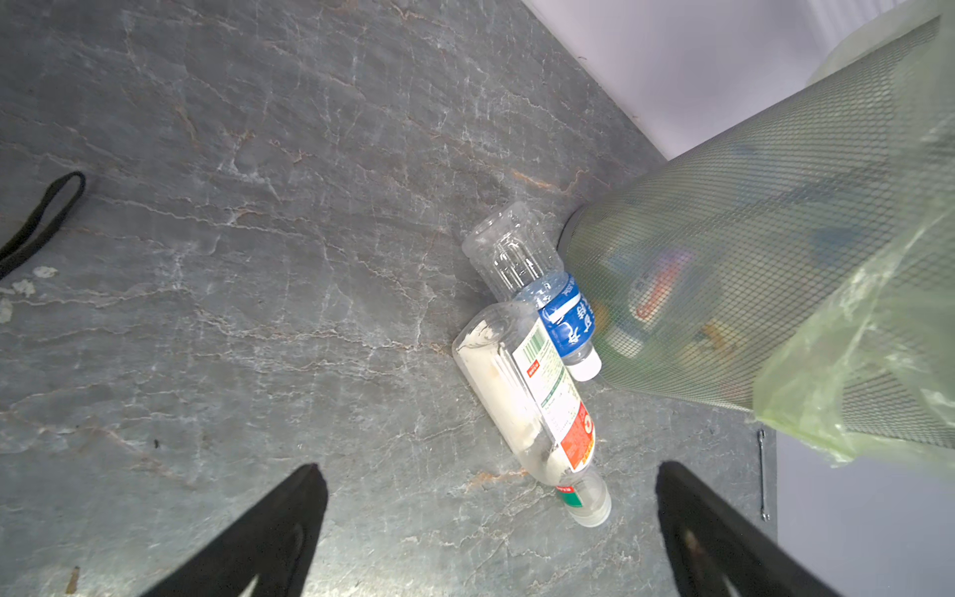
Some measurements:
How big is the sideways gap from the hand to the blue label, and which way in inches? -> 2.8 inches right
What distance is the blue-labelled bottle from the robot's fingertips in inches? -> 7.1 inches
Would the blue label remain out ahead of the end effector after it moves 3.9 inches forward? (Y/N) -> Y
